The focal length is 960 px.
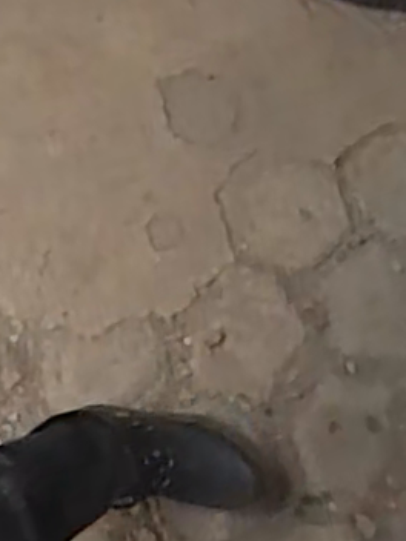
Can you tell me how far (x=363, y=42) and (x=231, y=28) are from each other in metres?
0.215

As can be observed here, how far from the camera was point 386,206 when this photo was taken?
1437 mm

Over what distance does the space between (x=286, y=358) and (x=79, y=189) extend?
0.394m

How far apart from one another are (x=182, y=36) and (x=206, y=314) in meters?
0.452

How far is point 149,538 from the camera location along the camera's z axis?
126.0 cm

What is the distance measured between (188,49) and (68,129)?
0.226 m

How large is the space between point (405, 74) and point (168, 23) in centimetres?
38.4

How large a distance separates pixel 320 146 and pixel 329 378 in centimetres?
35.1

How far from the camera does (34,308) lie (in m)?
1.351

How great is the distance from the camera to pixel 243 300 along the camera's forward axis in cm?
136.4

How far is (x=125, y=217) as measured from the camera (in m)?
1.402

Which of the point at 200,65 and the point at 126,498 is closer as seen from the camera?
the point at 126,498

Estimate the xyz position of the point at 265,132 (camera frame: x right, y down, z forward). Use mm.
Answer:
(95, -211, 1454)

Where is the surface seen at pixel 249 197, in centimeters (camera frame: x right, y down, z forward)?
(7.0, -10.9, 142.0)

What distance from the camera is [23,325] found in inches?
52.92

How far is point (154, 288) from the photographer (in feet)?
4.492

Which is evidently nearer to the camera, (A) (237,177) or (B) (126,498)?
(B) (126,498)

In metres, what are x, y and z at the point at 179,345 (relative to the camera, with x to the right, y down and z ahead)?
(-0.033, 0.103, 1.344)

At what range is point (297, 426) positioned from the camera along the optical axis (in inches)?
51.86

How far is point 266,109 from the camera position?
1472 millimetres
